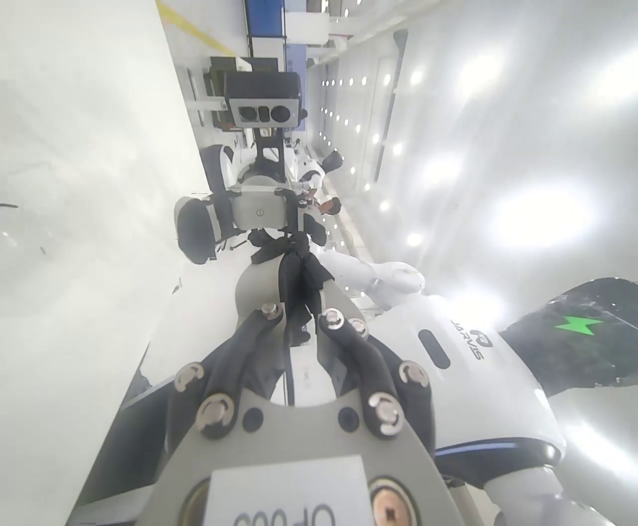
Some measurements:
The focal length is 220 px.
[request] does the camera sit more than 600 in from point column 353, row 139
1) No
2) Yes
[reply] 1
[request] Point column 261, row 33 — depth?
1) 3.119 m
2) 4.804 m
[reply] 2
